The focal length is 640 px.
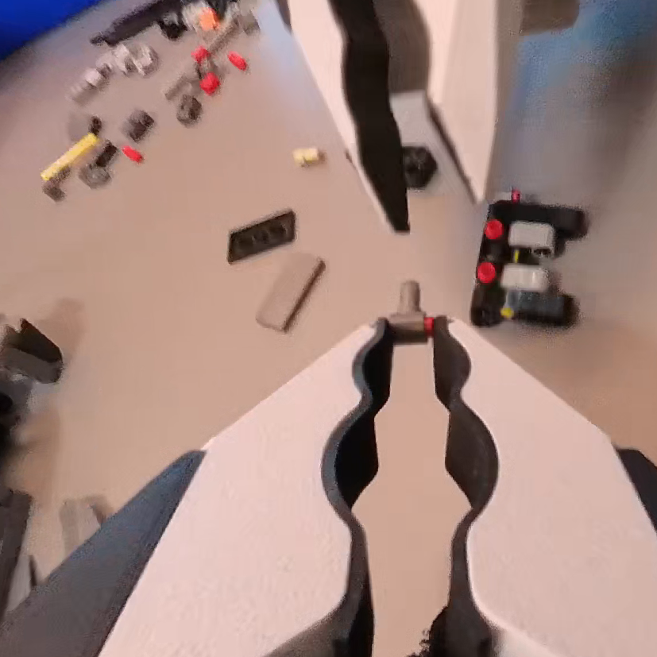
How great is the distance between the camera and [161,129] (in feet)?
1.221

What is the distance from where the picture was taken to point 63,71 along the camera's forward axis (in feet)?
1.546

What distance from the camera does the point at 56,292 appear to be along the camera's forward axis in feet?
1.140

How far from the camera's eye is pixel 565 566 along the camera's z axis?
0.070 m

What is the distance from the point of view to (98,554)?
0.262ft

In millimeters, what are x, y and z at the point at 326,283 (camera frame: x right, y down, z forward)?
(2, -15, 254)

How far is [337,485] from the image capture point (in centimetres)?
8.9

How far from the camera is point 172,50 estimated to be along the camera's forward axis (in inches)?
16.10

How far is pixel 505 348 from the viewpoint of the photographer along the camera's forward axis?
0.199 metres

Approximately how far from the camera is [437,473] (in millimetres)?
190
